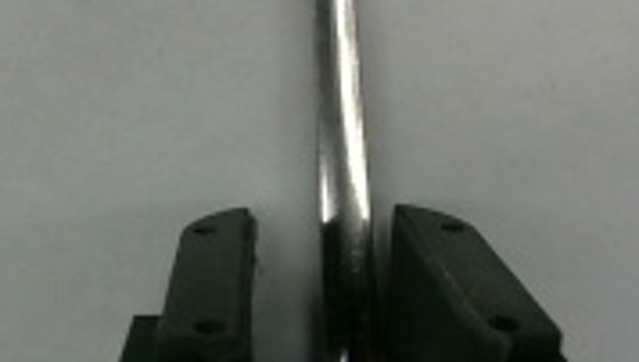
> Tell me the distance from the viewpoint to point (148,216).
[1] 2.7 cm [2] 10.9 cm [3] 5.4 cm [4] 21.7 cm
2
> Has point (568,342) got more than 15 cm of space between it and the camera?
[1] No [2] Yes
1
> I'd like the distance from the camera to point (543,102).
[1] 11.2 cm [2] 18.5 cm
1
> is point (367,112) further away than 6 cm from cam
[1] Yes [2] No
1
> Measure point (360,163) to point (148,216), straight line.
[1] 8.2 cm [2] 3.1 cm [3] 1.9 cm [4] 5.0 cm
2
